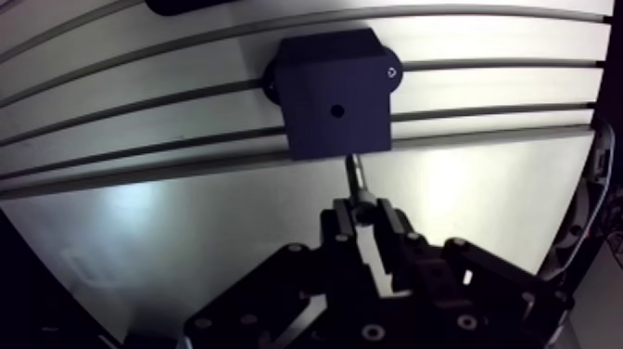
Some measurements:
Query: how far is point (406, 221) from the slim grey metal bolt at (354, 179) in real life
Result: 4.1cm.
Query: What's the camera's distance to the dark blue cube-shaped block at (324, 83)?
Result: 22.6cm.
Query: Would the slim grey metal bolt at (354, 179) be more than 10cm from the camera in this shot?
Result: Yes.
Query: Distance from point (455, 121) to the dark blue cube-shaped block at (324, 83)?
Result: 16.2cm.
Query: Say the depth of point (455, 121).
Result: 31.7cm.
